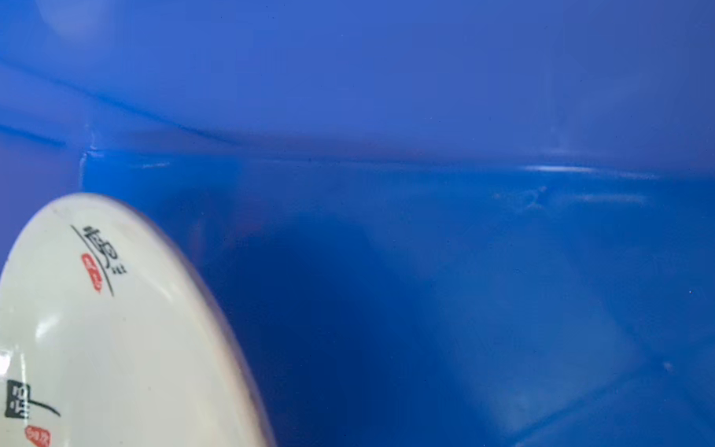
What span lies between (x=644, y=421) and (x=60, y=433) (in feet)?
0.53

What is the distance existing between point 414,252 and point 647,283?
46 mm

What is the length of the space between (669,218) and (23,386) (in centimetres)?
18.0

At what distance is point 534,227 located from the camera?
0.369ft

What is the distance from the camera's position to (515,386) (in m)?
0.11

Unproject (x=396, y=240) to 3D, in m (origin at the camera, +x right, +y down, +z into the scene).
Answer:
(0.009, 0.004, 0.128)

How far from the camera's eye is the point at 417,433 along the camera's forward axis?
0.12 m

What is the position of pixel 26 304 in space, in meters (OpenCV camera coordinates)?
(-0.102, 0.023, 0.150)

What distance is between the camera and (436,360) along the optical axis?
0.12 metres

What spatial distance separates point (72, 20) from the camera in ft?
0.24

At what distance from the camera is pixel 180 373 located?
0.405ft

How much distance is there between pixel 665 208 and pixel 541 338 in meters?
0.03

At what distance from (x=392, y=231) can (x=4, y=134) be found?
13.9 centimetres

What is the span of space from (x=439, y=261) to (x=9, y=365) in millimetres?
140

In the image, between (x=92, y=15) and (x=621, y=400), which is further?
(x=621, y=400)

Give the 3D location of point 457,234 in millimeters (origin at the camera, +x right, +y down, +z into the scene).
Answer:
(21, 3, 120)

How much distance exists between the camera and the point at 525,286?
11.2cm

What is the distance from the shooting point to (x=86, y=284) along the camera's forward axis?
14.0cm

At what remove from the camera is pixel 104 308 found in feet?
0.46

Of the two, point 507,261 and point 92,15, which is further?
point 507,261
